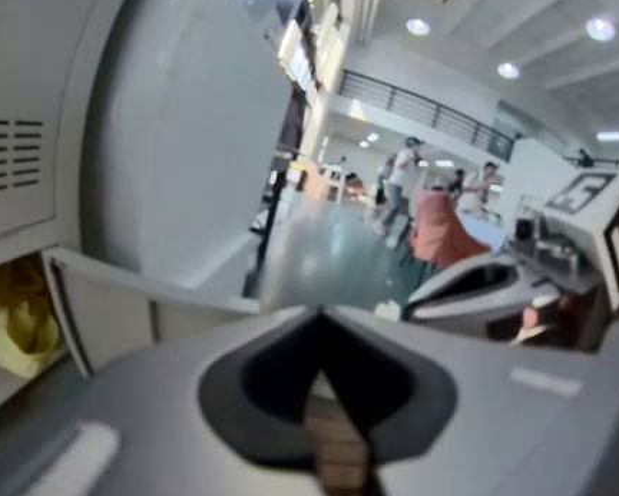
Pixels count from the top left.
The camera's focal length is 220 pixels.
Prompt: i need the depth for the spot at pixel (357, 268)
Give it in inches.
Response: 86.5 inches

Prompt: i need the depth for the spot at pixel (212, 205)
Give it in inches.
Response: 16.8 inches

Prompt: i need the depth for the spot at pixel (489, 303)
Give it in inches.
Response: 4.4 inches

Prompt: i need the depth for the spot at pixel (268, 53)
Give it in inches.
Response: 13.5 inches

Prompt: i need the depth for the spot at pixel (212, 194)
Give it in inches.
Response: 16.0 inches

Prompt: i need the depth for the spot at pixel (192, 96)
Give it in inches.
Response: 9.1 inches

